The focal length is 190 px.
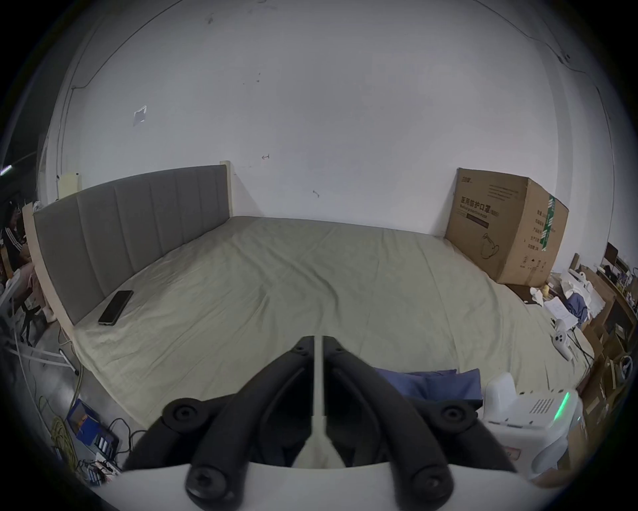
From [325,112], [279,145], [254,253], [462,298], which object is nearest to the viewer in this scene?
[462,298]

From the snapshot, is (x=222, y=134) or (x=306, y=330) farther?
(x=222, y=134)

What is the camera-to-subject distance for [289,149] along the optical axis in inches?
40.34

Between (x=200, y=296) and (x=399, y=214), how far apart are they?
3.794 feet

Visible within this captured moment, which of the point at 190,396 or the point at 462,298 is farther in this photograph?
the point at 462,298

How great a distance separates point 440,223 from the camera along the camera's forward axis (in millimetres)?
1121

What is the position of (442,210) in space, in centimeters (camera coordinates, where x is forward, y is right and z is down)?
(108.3, 83.1, -31.3)

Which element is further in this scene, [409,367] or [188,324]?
[188,324]

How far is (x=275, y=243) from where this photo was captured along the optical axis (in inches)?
31.24

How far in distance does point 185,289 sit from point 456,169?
153.6 centimetres

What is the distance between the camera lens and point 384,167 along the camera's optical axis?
1020 mm

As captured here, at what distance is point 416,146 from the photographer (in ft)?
3.054

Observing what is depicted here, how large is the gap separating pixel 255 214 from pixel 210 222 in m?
0.344

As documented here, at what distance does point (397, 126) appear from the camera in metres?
0.895

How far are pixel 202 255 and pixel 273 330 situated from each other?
19.02 inches

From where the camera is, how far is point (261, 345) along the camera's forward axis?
33.2 centimetres

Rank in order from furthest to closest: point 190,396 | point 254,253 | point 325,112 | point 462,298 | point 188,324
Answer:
point 325,112 > point 254,253 > point 462,298 > point 188,324 > point 190,396

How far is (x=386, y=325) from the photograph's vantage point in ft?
1.319

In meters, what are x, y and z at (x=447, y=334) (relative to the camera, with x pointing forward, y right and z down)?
(0.367, 0.313, 0.190)

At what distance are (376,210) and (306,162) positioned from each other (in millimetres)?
527

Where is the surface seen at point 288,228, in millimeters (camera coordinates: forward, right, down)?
(994, -164, -149)

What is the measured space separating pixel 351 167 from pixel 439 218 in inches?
27.19

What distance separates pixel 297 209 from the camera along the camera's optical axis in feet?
3.890
